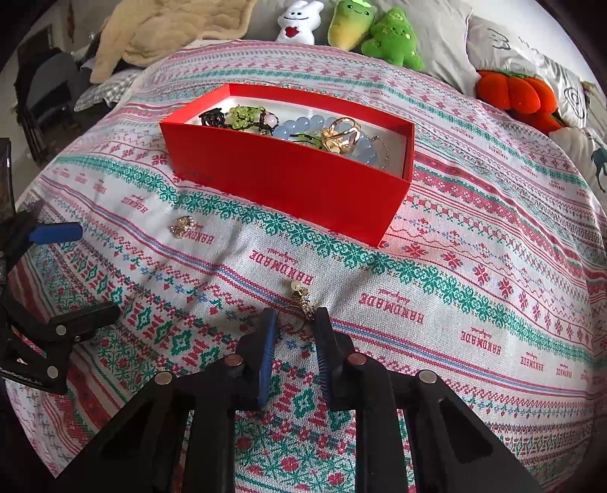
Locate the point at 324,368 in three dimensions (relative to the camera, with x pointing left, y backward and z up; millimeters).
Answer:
(-10, -79, -42)

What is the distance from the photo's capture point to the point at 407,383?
66 millimetres

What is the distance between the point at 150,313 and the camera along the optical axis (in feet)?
0.39

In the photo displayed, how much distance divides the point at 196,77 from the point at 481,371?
0.60 meters

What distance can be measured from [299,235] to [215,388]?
102 mm

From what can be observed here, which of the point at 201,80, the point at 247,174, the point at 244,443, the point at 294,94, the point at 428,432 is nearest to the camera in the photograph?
the point at 428,432

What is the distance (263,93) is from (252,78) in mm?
212

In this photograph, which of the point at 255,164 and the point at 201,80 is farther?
the point at 201,80

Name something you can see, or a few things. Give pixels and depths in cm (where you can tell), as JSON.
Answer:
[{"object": "charm", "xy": [302, 299], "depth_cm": 12.9}, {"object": "orange cushion", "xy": [511, 94]}, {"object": "beige blanket", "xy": [159, 30]}, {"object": "red box", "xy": [285, 178], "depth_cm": 13.7}]

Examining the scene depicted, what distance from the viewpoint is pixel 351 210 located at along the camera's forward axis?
13.4 cm

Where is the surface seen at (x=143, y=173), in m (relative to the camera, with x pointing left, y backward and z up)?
(0.139, -0.168, 0.075)

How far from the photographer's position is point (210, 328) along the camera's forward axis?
0.382 feet

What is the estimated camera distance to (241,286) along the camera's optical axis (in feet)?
0.43

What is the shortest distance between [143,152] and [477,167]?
38.2 centimetres

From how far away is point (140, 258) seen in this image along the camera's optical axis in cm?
13.7

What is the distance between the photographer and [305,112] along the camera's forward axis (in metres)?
0.17

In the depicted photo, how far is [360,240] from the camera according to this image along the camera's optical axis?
150 mm

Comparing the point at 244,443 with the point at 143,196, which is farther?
the point at 143,196
